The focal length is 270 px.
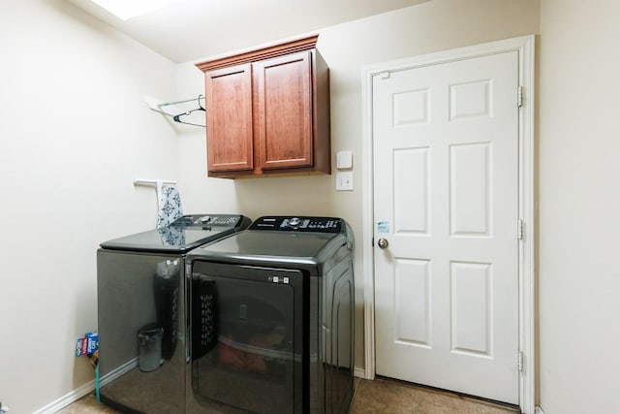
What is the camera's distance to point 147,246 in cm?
148

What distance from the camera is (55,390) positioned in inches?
63.0

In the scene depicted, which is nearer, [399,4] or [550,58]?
[550,58]

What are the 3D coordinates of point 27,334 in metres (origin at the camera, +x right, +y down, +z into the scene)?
(-1.56, 0.71, 1.49)

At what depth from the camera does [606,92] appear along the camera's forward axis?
1.00 metres

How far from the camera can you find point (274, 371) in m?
1.20

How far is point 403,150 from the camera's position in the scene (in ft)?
5.78

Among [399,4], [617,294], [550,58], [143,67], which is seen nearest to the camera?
[617,294]

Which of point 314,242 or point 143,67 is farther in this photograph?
point 143,67

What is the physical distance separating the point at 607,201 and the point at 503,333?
0.96 metres

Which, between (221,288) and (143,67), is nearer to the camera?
(221,288)

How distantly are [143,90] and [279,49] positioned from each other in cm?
124

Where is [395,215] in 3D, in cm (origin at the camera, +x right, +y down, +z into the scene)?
(57, 6, 179)

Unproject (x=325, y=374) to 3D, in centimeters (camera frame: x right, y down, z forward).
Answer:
(7, 74, 119)

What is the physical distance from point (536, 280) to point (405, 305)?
2.41 feet

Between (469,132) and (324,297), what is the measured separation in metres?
1.31

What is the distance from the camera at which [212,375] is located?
1.32 m

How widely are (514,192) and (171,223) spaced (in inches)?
95.7

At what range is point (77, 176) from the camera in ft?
5.63

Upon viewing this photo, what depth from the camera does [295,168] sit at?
5.66 ft

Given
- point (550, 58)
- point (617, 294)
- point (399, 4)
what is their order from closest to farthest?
point (617, 294) → point (550, 58) → point (399, 4)

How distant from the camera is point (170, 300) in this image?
140 cm

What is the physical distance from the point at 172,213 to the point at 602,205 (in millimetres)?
2581
